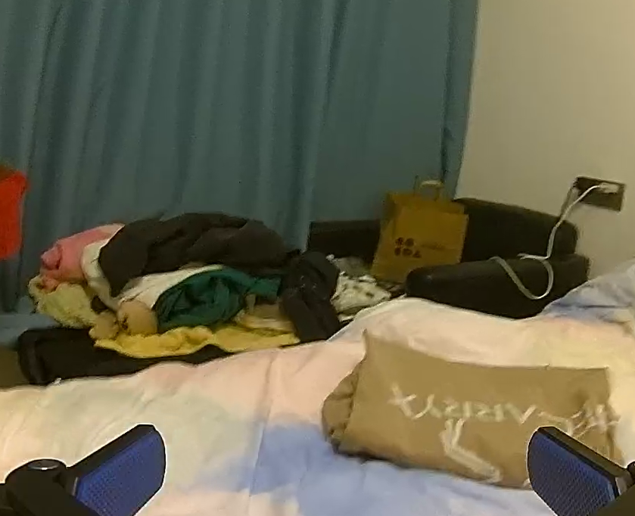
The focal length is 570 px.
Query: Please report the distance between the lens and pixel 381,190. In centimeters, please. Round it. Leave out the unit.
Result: 210
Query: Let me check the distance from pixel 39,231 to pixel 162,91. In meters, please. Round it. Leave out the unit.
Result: 0.56
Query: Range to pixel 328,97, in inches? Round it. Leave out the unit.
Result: 76
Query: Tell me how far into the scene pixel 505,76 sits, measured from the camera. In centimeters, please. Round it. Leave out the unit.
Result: 195
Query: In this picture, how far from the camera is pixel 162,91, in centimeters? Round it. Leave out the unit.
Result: 164
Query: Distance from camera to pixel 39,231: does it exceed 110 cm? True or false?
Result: true
